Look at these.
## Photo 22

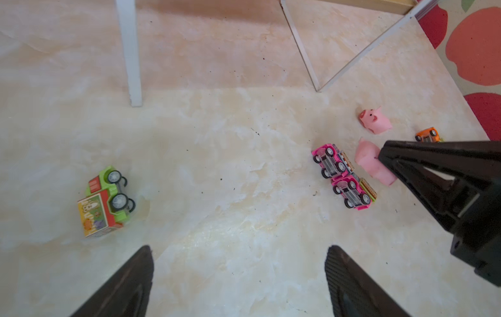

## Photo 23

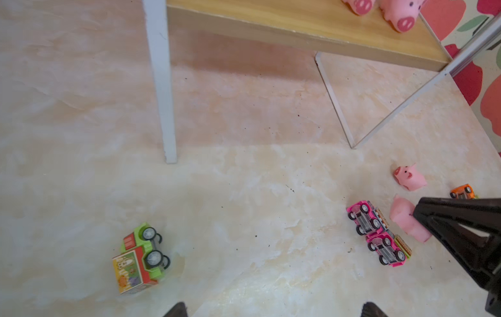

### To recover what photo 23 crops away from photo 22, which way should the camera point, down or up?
Down.

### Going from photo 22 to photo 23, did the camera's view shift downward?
No.

